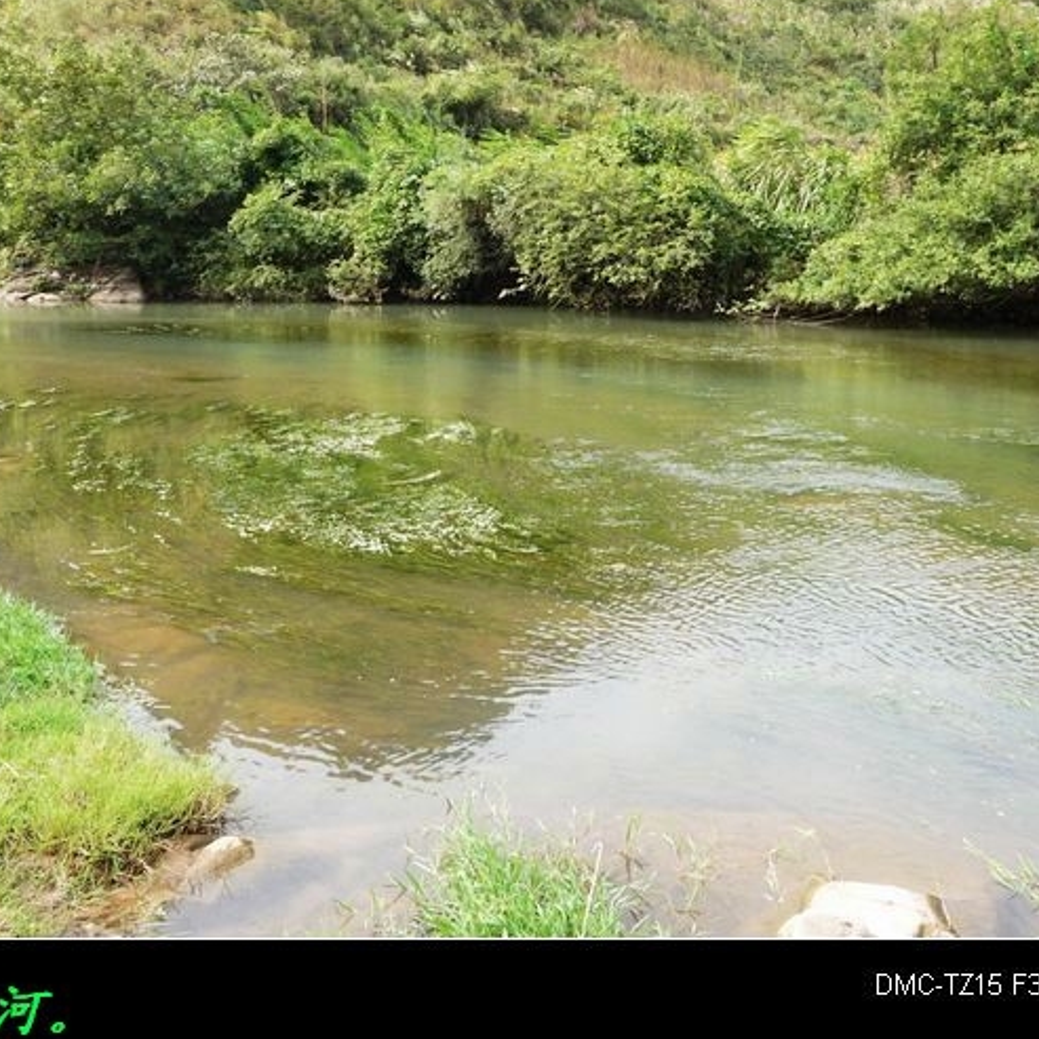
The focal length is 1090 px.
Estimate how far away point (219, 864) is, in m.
4.059
